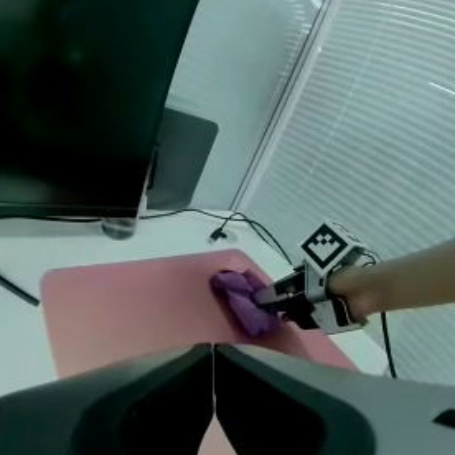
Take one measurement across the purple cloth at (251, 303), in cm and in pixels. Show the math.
Actual size ≈ 13.4 cm
Edge pixels: (227, 271), (273, 331)
Size in the image = √((273 - 227)² + (331 - 271)²) = 76 px
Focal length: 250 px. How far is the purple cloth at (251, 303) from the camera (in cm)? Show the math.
Depth = focal length · actual size / size in the image = 250 · 13.4 / 76 = 44.1 cm
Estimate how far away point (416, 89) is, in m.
0.438
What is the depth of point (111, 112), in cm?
27.2
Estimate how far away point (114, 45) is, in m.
0.230
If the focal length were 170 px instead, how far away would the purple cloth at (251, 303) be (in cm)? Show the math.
Depth = focal length · actual size / size in the image = 170 · 13.4 / 76 = 30.0 cm
